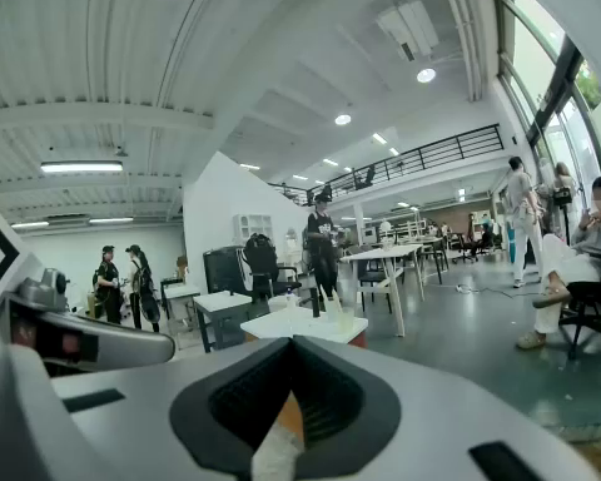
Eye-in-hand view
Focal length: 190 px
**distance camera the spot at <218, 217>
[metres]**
3.8 meters.

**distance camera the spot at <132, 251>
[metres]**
2.3 meters.

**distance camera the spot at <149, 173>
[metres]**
2.8 meters.

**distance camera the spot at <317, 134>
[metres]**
7.1 meters.

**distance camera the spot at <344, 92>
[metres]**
5.1 meters.

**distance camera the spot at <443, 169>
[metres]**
4.5 meters.

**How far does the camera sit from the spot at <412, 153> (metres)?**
5.3 meters.

